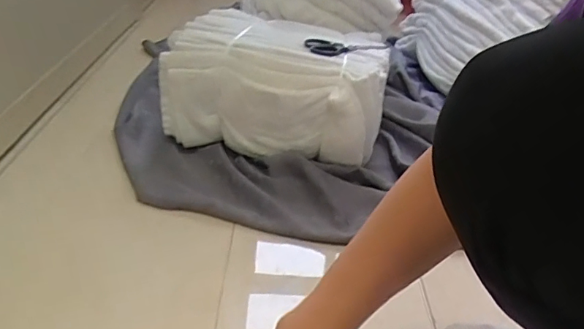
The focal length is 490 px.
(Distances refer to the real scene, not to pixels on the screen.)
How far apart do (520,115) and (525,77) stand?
0.91 inches

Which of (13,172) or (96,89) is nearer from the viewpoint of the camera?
(13,172)

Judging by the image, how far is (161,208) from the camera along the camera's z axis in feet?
2.406

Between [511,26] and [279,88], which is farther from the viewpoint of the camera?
[511,26]

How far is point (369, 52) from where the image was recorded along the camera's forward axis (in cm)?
85.1

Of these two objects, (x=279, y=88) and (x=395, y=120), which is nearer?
(x=279, y=88)

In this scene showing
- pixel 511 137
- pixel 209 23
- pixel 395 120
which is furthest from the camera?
pixel 395 120

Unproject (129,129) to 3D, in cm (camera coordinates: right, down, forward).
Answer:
(-28.1, -6.2, 86.9)

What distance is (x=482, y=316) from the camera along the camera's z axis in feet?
1.983

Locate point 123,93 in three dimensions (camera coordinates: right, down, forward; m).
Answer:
(-0.342, -0.145, 1.026)

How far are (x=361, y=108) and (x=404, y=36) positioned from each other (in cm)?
65.4

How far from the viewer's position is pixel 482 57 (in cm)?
25.0

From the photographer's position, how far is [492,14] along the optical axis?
3.419ft

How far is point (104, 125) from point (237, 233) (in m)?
0.413

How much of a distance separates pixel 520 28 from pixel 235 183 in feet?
2.162

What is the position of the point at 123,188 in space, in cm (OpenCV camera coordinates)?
(-25.4, 3.5, 76.3)

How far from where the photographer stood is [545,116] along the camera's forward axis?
10.64 inches

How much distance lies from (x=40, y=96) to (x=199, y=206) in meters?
0.428

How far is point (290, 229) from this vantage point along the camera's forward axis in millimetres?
706

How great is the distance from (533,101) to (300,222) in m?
0.482

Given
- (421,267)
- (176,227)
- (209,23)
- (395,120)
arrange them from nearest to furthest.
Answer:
(421,267), (176,227), (209,23), (395,120)

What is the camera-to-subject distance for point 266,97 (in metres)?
0.774

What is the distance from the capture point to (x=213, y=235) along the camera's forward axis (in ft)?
2.320
